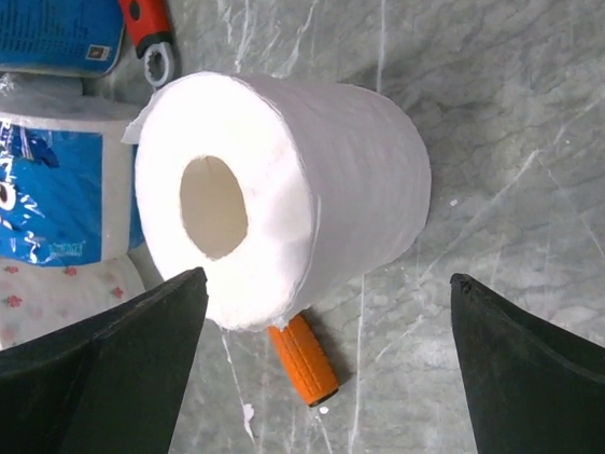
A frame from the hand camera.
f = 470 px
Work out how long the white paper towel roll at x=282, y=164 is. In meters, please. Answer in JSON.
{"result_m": 0.137}
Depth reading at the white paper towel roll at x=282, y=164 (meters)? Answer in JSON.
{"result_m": 0.160}
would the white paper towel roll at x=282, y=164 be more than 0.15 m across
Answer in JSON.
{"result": false}
